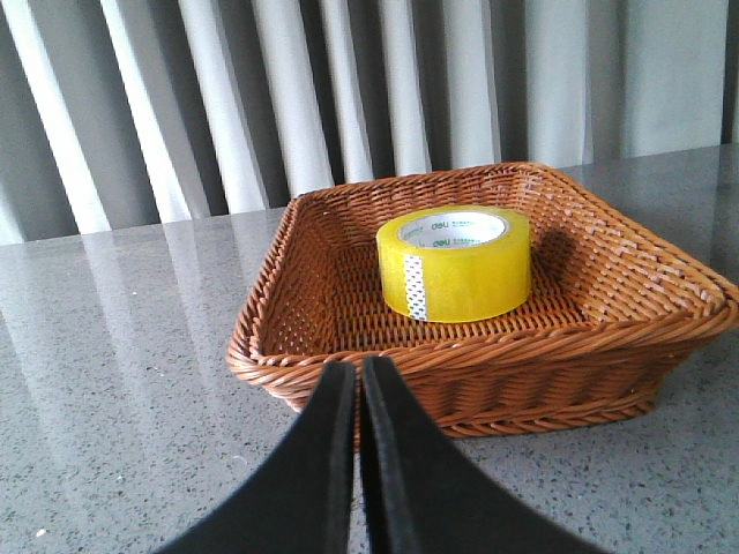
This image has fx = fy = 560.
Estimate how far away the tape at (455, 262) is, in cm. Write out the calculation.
Real size ≈ 10.5 cm
Edge pixels: (380, 266), (528, 262)
Apparent size = √((528 - 380)² + (266 - 262)²) = 148 px
Depth = focal length · real size / apparent size = 560 · 10.5 / 148 = 39.7 cm
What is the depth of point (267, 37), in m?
0.71
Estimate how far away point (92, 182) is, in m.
0.75
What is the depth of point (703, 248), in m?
0.47
